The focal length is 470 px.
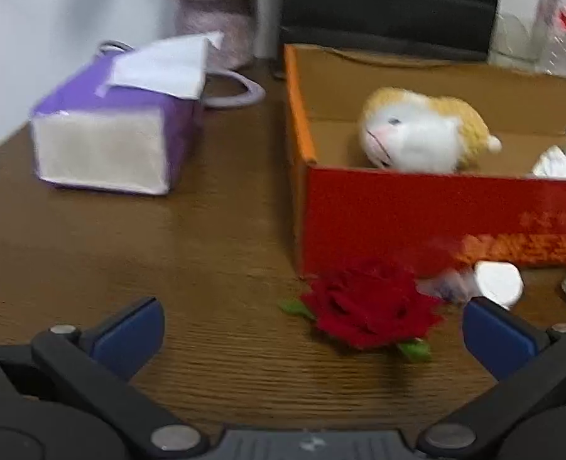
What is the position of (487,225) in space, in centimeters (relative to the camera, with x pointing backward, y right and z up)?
(-23.3, 10.8, 0.1)

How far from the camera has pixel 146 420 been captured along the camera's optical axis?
0.07 metres

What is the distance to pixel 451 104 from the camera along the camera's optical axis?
1.119 ft

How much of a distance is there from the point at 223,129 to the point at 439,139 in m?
0.20

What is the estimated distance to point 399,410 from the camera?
0.19m

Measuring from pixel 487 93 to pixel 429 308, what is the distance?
0.30 m

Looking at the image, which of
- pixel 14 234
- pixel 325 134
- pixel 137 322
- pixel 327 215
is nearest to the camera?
pixel 137 322

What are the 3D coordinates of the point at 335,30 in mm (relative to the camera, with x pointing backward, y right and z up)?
(-504, 59, 229)

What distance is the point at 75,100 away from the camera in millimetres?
282

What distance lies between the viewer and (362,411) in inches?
7.37

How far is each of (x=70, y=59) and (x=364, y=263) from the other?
2.158 ft

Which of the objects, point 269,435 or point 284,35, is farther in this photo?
point 284,35

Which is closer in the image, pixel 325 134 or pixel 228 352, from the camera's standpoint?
pixel 228 352

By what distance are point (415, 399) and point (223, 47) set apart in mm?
470

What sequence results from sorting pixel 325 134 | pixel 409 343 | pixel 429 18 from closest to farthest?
pixel 409 343, pixel 325 134, pixel 429 18

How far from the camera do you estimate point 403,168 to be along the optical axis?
0.28 m

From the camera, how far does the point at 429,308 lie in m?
0.21

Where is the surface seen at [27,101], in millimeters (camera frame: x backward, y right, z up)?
(-716, -454, 213)

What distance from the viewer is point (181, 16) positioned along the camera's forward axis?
20.69 inches

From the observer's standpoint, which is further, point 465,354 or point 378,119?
point 378,119

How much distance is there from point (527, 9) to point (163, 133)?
563mm

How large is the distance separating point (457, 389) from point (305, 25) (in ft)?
1.44

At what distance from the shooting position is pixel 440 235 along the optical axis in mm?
236
